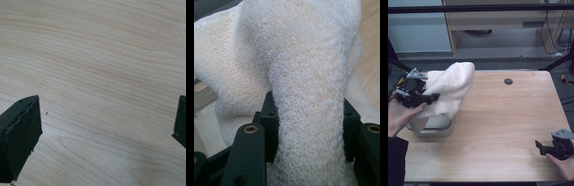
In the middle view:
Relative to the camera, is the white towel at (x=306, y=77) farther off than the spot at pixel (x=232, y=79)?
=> Nope.
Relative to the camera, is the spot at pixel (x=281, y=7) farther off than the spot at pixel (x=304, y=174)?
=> Yep.
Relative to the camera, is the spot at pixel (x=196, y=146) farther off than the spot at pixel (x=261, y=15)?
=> Yep.
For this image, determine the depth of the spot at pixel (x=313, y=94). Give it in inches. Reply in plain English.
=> Approximately 2.9 inches.
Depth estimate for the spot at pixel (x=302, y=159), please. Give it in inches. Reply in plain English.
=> Somewhere near 2.7 inches.
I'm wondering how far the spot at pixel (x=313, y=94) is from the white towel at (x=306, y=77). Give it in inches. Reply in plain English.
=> That's roughly 0.3 inches.
